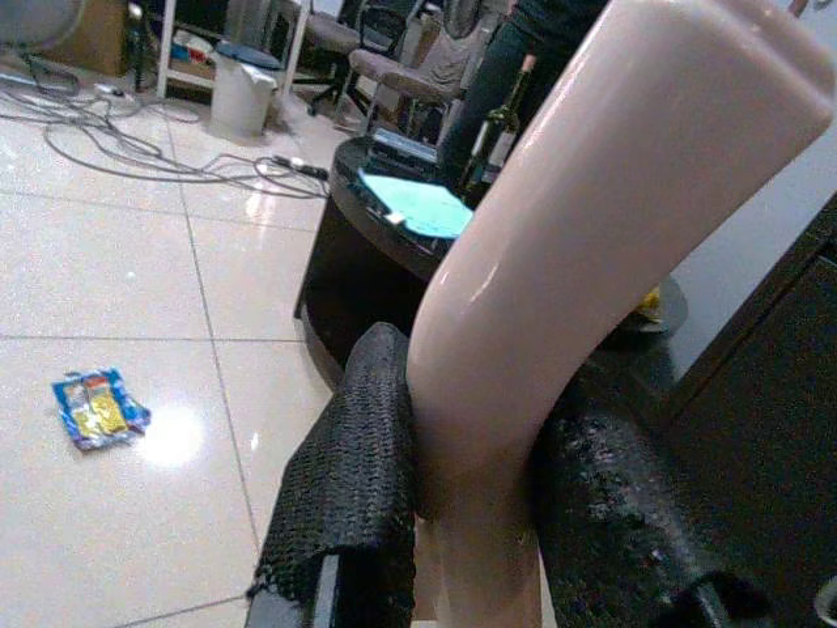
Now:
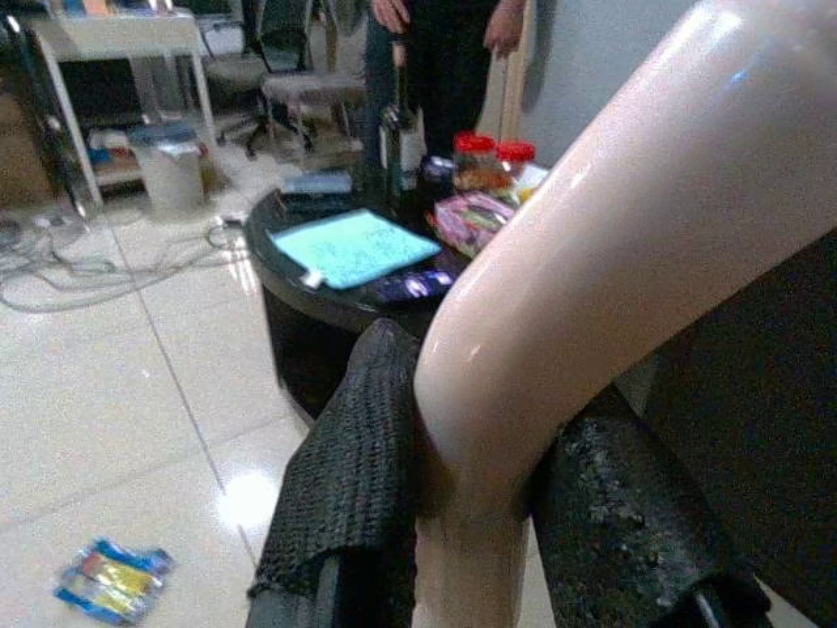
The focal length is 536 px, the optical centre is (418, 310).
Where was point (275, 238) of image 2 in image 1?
[363, 174]
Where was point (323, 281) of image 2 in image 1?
[403, 223]
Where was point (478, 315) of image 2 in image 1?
moved
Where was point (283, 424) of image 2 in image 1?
[287, 347]
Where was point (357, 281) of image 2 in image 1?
[431, 234]
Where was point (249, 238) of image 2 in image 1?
[337, 164]
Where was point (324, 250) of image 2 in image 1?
[406, 201]
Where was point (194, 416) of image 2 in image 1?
[207, 309]
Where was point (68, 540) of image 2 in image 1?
[65, 368]
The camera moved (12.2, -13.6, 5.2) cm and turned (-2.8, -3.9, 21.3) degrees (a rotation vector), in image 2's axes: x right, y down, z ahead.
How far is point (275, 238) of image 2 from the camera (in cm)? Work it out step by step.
In image 1: (363, 174)
Lens distortion: small
Without the rotation = (363, 174) rotated by (2.8, 3.9, -21.3) degrees = (348, 170)
Parallax in x = 348 − 275 = 73 px
Pixels from centre = 348 − 418 = -70 px
Depth = (focal length × move right − pixels from centre × move ahead) / parallax = (536 × 12.2 − (-70) × 5.2) / 73 = (6539.2 − (-364)) / 73 = 6903.2 / 73 = 94.6 cm
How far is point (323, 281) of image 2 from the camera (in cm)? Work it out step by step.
In image 1: (403, 223)
Lens distortion: small
Without the rotation = (403, 223) rotated by (2.8, 3.9, -21.3) degrees = (403, 201)
Parallax in x = 403 − 323 = 80 px
Pixels from centre = 403 − 418 = -15 px
Depth = (focal length × move right − pixels from centre × move ahead) / parallax = (536 × 12.2 − (-15) × 5.2) / 80 = (6539.2 − (-78)) / 80 = 6617.2 / 80 = 82.7 cm
